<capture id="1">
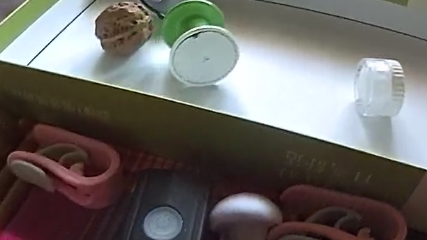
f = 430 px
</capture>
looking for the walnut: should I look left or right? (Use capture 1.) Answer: left
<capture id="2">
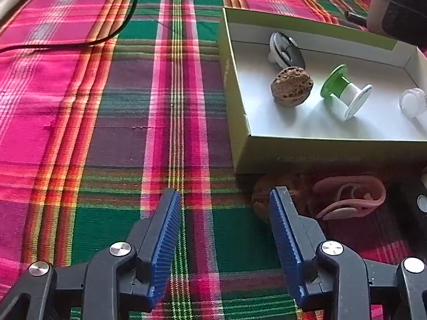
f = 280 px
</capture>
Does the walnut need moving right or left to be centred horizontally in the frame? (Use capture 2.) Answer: left
